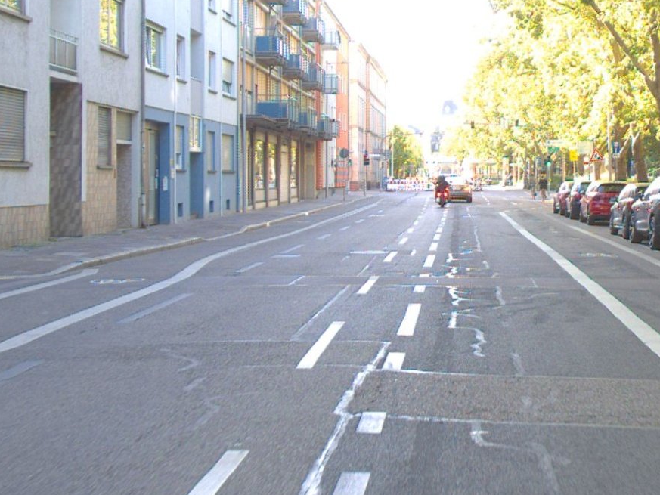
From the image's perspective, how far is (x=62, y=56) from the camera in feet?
94.0

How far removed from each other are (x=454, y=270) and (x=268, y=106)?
3605cm

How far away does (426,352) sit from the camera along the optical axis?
34.1ft

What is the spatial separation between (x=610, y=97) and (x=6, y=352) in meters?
53.6

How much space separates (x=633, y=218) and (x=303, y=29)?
4267cm

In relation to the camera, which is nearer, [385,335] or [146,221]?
[385,335]

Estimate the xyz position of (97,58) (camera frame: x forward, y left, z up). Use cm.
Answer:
(3092, 568, 445)

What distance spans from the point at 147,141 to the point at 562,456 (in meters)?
29.5

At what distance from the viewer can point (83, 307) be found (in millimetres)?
14556

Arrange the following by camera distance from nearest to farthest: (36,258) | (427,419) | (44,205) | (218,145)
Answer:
(427,419), (36,258), (44,205), (218,145)

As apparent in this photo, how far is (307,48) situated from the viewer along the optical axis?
73.9 m

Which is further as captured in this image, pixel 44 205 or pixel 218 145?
pixel 218 145

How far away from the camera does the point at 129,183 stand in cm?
3513

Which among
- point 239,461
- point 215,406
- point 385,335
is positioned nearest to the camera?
point 239,461

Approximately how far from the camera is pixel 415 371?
9.52 metres

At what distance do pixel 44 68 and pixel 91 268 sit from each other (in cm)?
757

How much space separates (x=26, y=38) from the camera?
26026mm

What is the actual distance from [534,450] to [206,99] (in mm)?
37729

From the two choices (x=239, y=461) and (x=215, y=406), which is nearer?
(x=239, y=461)

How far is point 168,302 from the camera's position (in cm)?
1496

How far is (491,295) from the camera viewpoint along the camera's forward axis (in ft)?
49.1

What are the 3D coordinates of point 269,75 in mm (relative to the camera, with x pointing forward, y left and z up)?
(58256, 2838, 7783)

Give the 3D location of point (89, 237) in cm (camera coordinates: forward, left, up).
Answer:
(2903, 545, 25)
